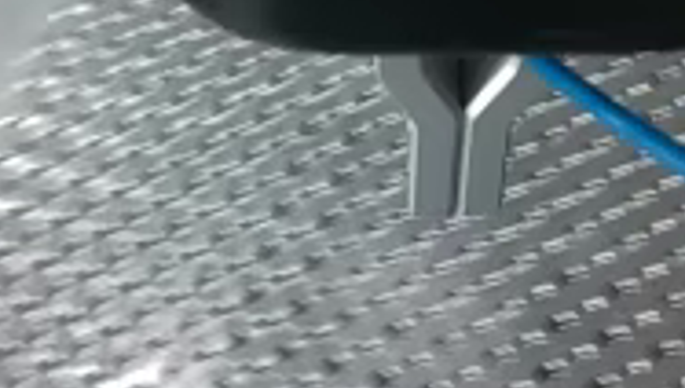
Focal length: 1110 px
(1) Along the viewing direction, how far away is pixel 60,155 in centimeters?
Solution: Looks like 49.0 centimeters.
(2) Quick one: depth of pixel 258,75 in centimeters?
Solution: It's roughly 49.5 centimeters from the lens.
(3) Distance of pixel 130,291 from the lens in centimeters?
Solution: About 46.0 centimeters.
